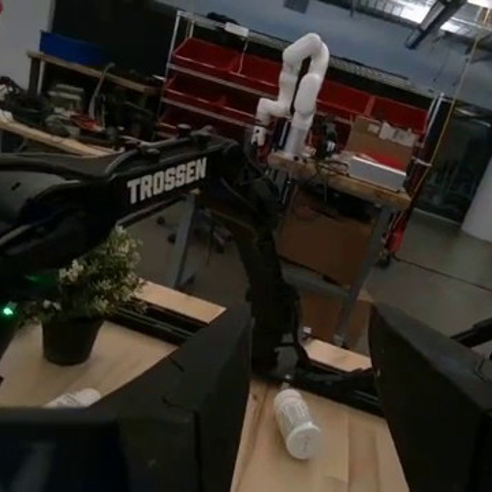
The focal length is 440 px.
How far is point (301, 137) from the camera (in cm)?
243.3
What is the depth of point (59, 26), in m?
4.657
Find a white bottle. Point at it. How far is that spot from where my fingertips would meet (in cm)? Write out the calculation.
Where the fingertips would meet: pixel (318, 327), depth ≈ 11.0 cm
White bottle: pixel (304, 436), depth ≈ 58.1 cm
Ahead = object depth - fingertip depth = 58.1 - 11.0 = 47.1 cm
Right of the fingertips ≈ 2.5 cm
Down from the fingertips ≈ 22.6 cm
Straight-line distance = √(ahead² + right² + down²) = √(47.1² + 2.5² + 22.6²) = 52.3 cm
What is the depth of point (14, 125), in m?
2.293
